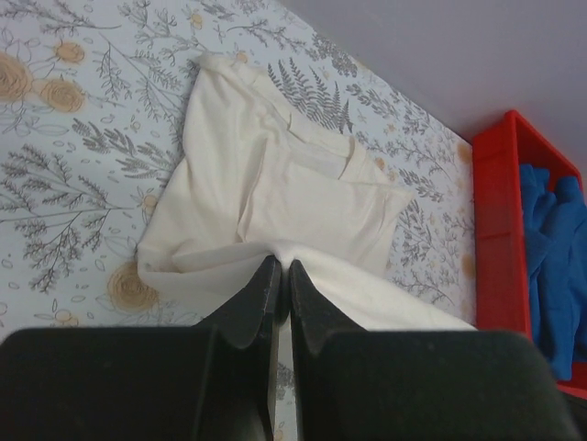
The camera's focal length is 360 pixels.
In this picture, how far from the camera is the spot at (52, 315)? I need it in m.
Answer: 0.247 m
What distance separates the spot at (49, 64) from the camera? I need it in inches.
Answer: 10.9 in
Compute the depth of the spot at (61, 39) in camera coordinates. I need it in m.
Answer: 0.286 m
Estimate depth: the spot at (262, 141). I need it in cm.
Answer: 36.0 cm
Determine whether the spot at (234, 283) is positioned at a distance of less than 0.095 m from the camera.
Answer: No
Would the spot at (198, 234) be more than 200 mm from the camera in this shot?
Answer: Yes
